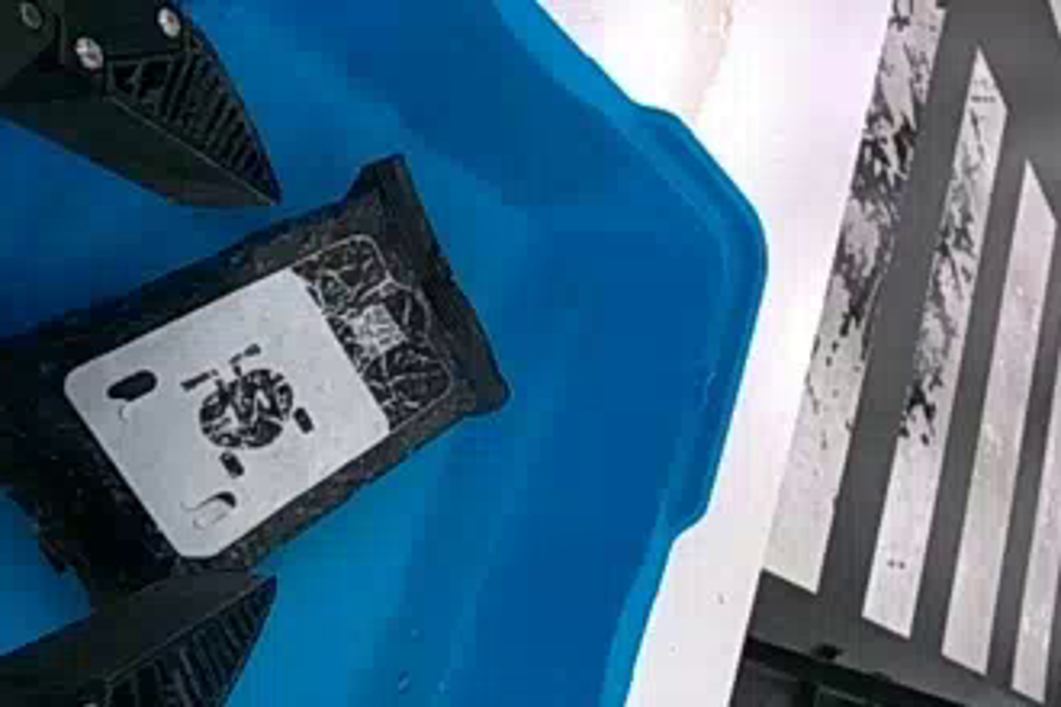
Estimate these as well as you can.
Query: Moving sideways at a steady speed, the black packet located at (361,249) would exit the picture slowest by heading which way, right or left?
Result: Right
Query: If this photo were printed on thin paper, held up to a light and viewed from the back, on which side would the black packet located at (361,249) be: right or left?
Result: Right
